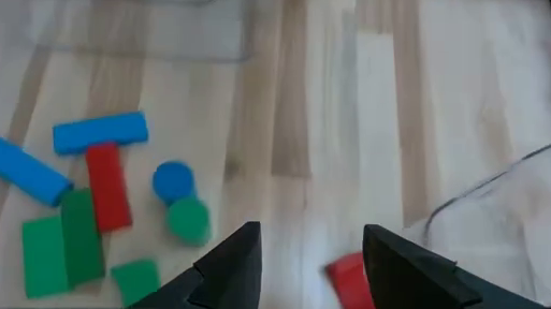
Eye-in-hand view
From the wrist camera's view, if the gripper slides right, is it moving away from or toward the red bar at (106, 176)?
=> away from
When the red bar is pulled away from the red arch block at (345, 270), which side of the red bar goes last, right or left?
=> right
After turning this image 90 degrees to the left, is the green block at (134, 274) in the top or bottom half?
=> bottom
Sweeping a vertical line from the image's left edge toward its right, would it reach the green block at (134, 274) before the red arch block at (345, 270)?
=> yes
